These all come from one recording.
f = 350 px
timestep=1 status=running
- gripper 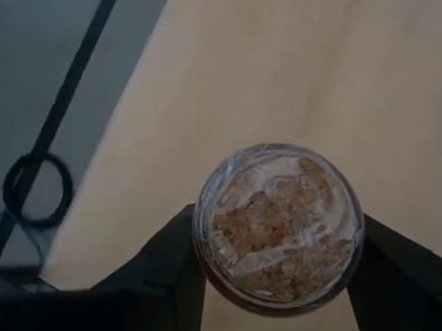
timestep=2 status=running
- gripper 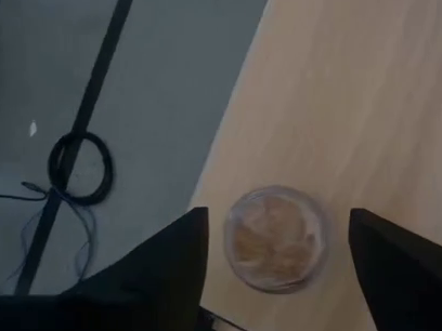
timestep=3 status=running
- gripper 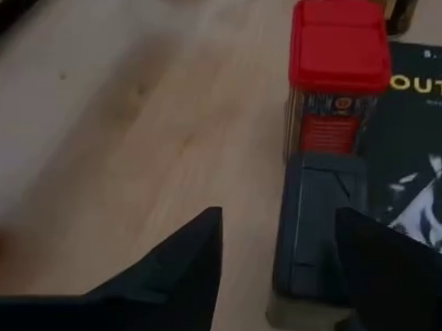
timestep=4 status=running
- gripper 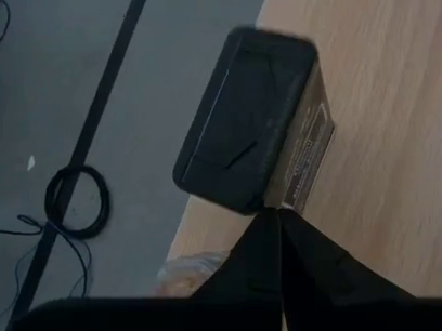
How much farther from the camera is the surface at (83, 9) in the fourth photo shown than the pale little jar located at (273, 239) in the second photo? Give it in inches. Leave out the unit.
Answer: 55.2
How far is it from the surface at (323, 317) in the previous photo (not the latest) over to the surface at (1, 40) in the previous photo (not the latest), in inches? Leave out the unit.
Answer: 13.9
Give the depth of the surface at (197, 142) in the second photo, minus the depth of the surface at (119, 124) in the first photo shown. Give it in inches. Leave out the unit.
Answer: 40.8
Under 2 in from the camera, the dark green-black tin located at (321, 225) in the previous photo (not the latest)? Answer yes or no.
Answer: no
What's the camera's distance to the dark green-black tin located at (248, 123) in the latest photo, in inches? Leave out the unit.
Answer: 4.1
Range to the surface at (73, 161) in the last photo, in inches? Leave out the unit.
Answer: 56.2
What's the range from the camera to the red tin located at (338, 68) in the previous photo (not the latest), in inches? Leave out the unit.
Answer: 6.3
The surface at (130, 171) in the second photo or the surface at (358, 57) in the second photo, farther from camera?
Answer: surface at (130, 171) in the second photo
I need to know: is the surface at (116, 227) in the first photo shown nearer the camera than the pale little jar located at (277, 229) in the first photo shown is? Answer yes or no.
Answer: no
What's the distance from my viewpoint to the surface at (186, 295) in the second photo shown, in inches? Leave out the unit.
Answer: 3.2
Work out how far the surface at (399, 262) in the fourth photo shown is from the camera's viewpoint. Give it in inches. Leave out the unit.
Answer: 5.9
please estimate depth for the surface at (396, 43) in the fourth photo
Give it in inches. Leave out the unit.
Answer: 6.6
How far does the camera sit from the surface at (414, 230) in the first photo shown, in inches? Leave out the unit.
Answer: 5.3
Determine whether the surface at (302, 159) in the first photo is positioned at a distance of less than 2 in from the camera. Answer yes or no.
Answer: no
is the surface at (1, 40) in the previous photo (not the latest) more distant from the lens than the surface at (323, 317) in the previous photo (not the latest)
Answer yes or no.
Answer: yes
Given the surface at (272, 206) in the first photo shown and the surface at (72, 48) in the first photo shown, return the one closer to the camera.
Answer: surface at (272, 206) in the first photo shown
